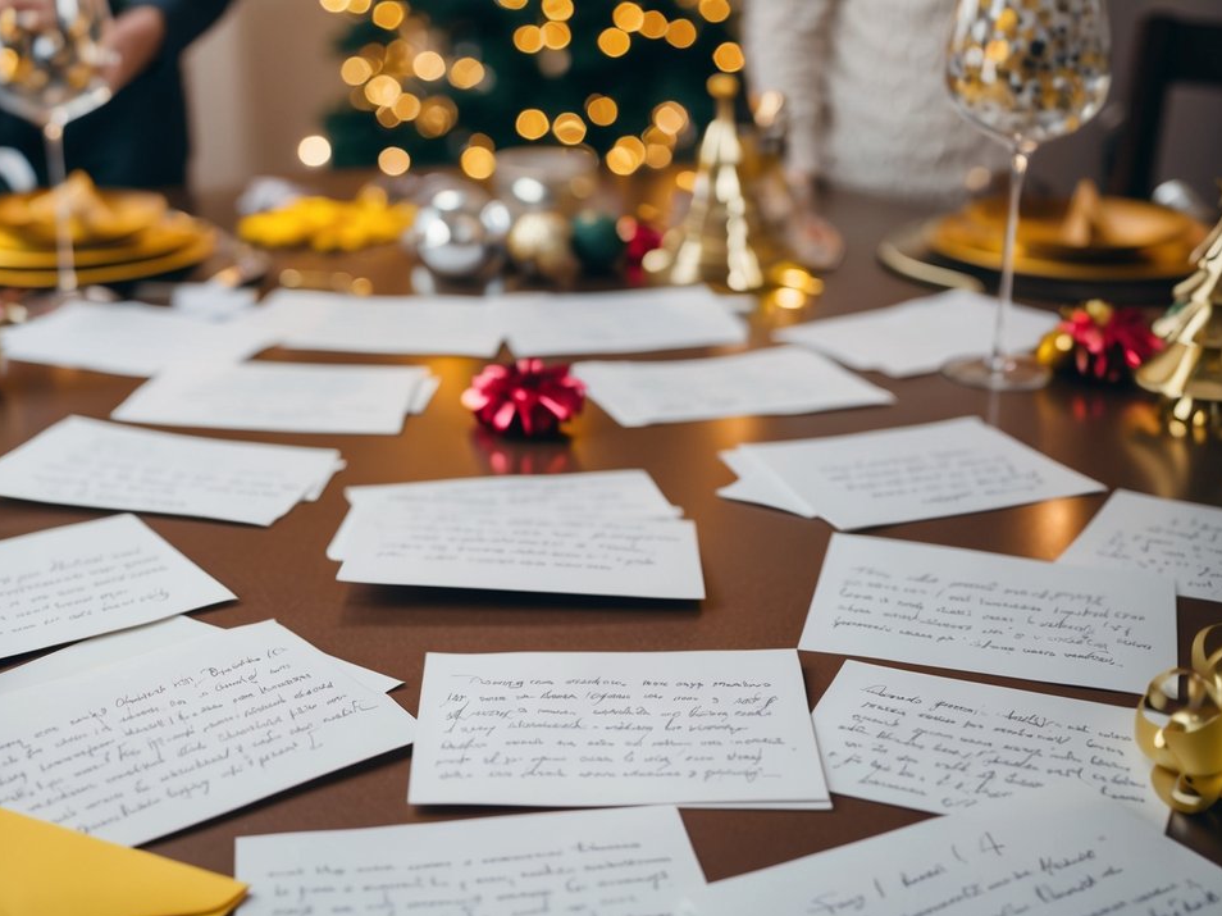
The silver bauble ornament seen at (460,232) has a depth from the camera of 125.1 cm.
Out of the spot at pixel (113,782) and the gold foil christmas tree ornament seen at (1212,333), closest to the camera is the spot at pixel (113,782).
The vector from the silver bauble ornament seen at (460,232) to the wine glass stem seen at (1008,267) has a length of 37.5 cm.
Of the spot at pixel (592,589) and the wine glass stem seen at (1008,267), the camera is closer to the spot at pixel (592,589).
The distance between the camera and the spot at pixel (1171,648) comes out to 81.0 cm.
